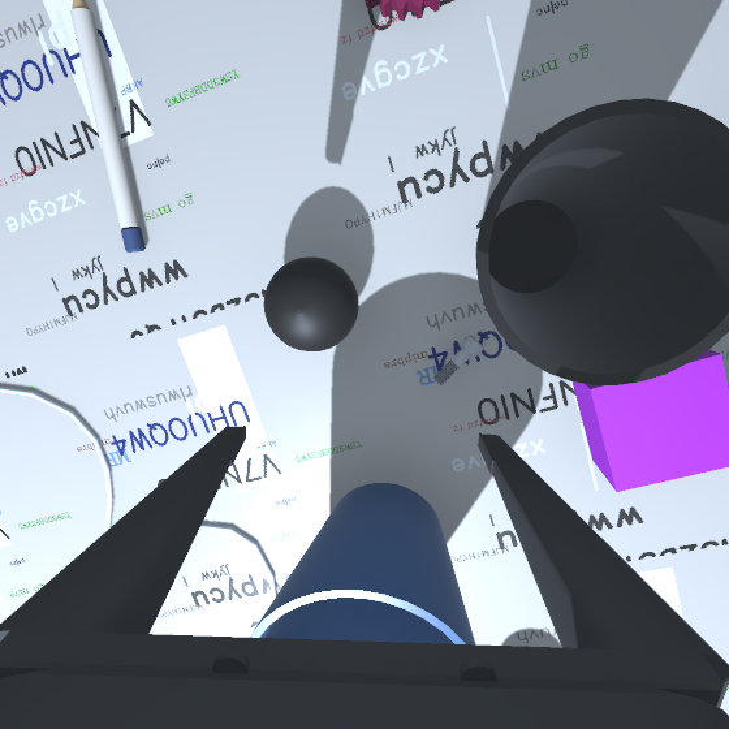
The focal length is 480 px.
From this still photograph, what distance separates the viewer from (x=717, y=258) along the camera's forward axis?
0.411 ft

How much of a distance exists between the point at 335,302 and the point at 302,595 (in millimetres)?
111

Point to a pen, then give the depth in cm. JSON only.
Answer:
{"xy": [107, 125], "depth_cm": 22.4}

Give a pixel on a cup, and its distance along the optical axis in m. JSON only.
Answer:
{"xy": [612, 244], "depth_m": 0.182}

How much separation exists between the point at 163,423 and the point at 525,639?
0.238 m

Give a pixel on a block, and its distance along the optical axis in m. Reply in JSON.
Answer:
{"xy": [659, 425], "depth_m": 0.202}

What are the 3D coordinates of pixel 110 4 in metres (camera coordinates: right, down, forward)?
(-0.116, -0.164, 0.219)

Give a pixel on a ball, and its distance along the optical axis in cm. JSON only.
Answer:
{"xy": [311, 303], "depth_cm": 19.8}

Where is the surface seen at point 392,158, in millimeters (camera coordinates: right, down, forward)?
(13, -94, 220)

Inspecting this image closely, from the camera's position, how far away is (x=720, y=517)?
241 millimetres

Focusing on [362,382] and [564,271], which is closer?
[564,271]

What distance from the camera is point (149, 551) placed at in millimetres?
93

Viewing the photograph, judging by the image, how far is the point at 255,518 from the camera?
27.6 centimetres

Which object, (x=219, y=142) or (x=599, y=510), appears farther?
(x=599, y=510)

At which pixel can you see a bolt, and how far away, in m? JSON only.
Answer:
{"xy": [460, 358], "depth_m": 0.231}

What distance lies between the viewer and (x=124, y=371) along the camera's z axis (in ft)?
0.866

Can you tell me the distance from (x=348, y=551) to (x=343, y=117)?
187 millimetres

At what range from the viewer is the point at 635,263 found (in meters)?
0.165

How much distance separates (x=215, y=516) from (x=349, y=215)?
18.4cm

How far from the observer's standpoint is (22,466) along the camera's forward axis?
0.288m

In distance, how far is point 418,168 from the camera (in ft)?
0.720

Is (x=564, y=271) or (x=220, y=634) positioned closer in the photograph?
(x=564, y=271)
